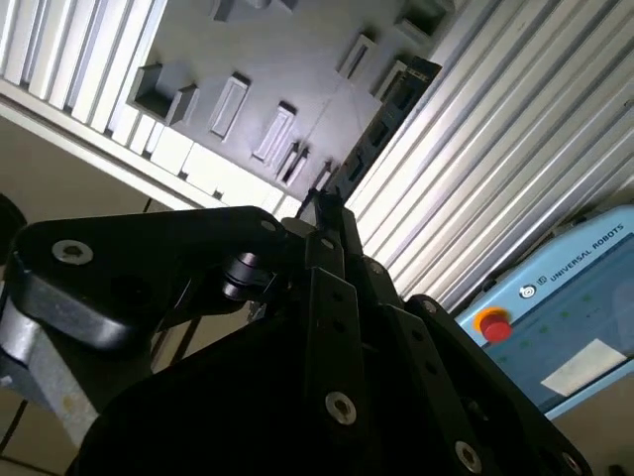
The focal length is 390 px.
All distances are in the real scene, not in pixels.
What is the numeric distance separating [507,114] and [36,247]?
0.386 m

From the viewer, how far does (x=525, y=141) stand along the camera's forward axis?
0.369 meters

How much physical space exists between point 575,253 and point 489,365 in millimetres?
352

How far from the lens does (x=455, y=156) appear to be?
0.381 m

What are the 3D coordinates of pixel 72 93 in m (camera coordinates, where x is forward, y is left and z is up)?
(0.363, 0.228, 0.134)

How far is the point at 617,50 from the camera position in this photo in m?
0.331

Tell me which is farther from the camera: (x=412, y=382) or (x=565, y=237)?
(x=565, y=237)

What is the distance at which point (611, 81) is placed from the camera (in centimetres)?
34.3

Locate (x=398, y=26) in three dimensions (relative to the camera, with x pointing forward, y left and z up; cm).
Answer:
(30.9, -6.6, 16.8)

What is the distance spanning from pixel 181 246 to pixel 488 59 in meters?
0.347

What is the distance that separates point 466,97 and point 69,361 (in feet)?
1.212

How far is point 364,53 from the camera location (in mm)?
317

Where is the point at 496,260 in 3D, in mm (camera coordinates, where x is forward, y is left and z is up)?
(432, -200, -26)

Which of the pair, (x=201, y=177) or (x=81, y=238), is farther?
(x=201, y=177)

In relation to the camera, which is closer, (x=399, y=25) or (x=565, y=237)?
(x=399, y=25)

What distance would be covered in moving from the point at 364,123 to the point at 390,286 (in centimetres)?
27.1

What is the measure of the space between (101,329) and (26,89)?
0.410 meters

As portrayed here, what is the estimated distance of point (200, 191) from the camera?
40.6 centimetres

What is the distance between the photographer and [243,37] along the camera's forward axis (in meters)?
0.329

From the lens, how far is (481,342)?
432 millimetres

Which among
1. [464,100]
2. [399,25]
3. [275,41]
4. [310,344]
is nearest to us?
[310,344]

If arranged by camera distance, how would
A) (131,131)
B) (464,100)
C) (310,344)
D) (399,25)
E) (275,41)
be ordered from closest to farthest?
(310,344) → (399,25) → (275,41) → (464,100) → (131,131)

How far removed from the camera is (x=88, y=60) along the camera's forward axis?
0.348m
